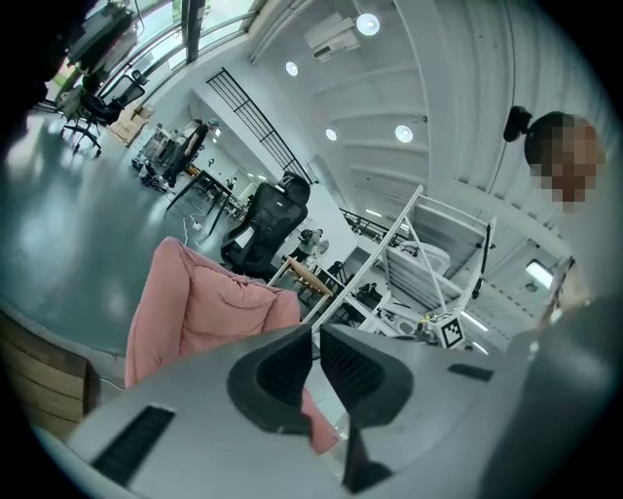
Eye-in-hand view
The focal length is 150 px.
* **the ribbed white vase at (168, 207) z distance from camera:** no ribbed white vase in this image
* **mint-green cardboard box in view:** NO
